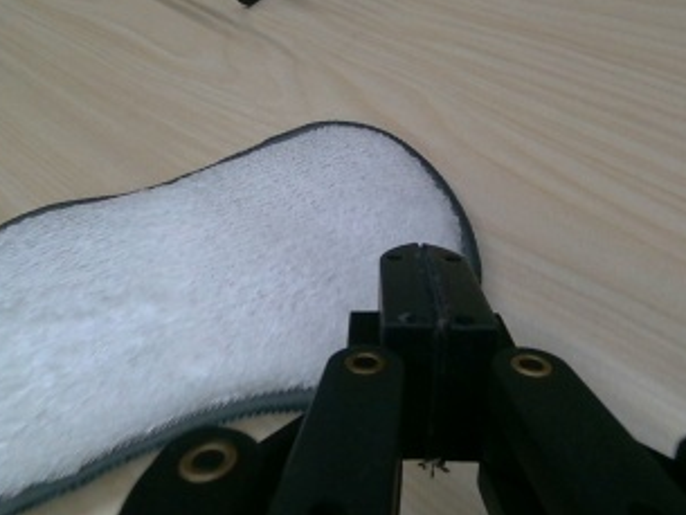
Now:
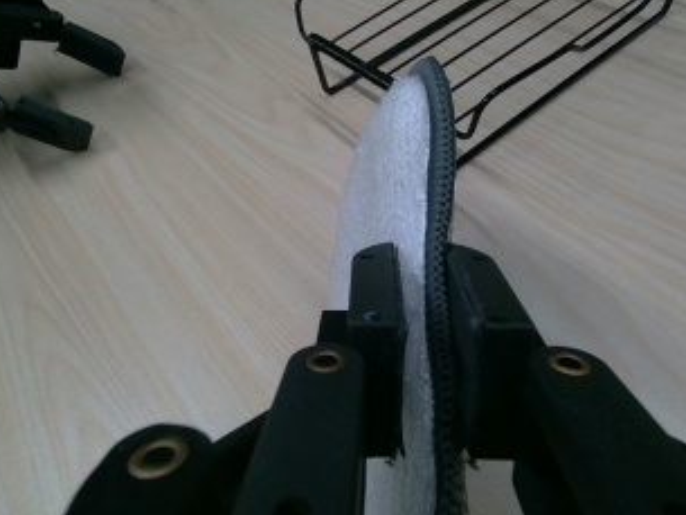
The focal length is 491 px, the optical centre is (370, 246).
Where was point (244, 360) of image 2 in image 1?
[11, 214]
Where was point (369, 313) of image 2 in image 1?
on the gripper
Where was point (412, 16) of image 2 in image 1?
out of view
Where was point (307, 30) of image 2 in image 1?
out of view
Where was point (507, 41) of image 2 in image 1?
out of view
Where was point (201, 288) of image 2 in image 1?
out of view
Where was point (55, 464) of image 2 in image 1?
out of view
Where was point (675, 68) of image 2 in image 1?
out of view
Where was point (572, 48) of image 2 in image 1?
out of view
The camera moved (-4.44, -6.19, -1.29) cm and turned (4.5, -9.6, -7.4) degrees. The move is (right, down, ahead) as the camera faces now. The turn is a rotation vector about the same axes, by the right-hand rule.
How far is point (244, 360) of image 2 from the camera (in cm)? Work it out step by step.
Same point in image 1: (11, 214)
Lens distortion: small
With the camera's turn undone = (11, 214) rotated by (-4.5, 9.6, 7.4) degrees = (129, 217)
Disparity in y = 217 - 360 = -143 px
Pixels from centre = 217 - 246 = -29 px
Depth = (focal length * move down - pixels from centre * move ahead) / disparity = (491 * (-6.19) - (-29) * (-1.29)) / (-143) = (-3039.29 - 37.41) / (-143) = -3076.7 / (-143) = 21.5 cm
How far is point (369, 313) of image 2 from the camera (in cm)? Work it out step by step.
Same point in image 1: it moves with the camera, so can't triangulate
Depth ~ 7.8 cm
